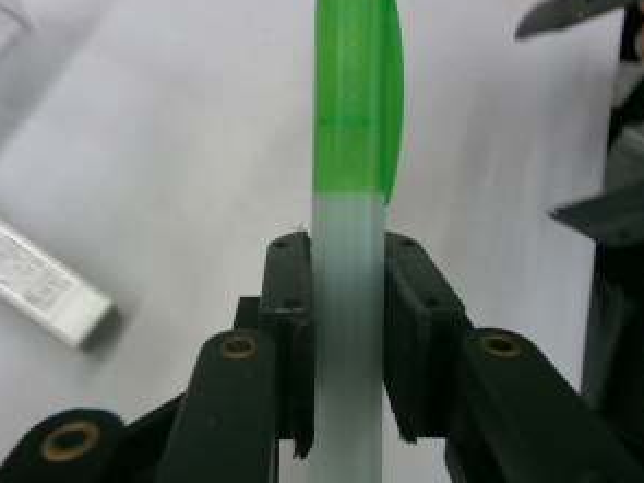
The camera sees point (265, 77) at a depth of 227 mm.
Relative to the camera, point (415, 473) sits at a depth of 180 mm.
Point (221, 12) is at a depth of 235 mm.
The estimated depth of point (86, 40) from the camera is 207 mm.
In terms of distance to the camera, between point (472, 154) and point (409, 405) the larger belongs to point (472, 154).
In the real scene, point (86, 40) and point (221, 12) are separated by 67 mm, point to point.
The range from the camera to point (485, 44) is 280 mm.
A string stretched from point (485, 44) to point (265, 77) would measure 139 mm.
